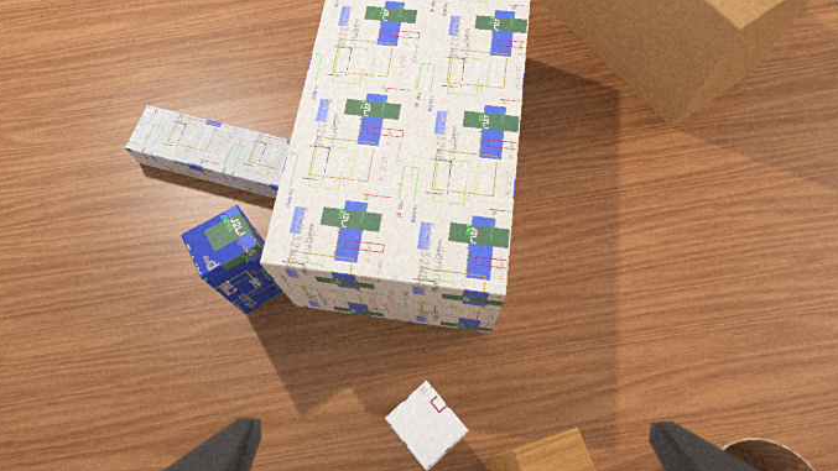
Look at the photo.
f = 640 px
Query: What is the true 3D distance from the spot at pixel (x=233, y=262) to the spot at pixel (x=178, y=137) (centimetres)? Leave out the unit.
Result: 17.1
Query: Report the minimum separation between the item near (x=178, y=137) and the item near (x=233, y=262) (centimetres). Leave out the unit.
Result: 4.6
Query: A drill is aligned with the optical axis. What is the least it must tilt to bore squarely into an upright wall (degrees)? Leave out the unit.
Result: 70
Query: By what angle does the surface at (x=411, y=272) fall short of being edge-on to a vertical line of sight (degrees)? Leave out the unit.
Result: 90
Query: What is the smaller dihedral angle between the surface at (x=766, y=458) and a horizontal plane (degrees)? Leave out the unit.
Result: 89
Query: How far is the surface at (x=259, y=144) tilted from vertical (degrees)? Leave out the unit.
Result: 90
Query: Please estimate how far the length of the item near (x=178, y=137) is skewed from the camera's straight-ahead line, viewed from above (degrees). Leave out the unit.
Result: 71
